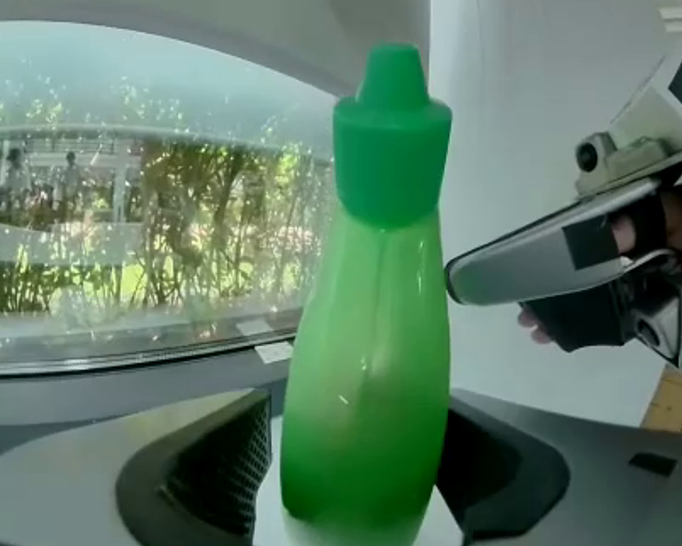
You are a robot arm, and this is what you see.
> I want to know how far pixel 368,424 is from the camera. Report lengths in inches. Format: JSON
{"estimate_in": 2.1}
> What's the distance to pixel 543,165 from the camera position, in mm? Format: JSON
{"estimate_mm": 238}
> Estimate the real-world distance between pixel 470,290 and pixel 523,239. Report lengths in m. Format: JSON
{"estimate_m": 0.034}
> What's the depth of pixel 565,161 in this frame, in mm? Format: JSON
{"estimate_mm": 219}
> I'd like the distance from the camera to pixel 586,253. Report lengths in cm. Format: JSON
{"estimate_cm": 7.6}
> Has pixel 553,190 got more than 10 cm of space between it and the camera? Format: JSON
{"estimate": true}
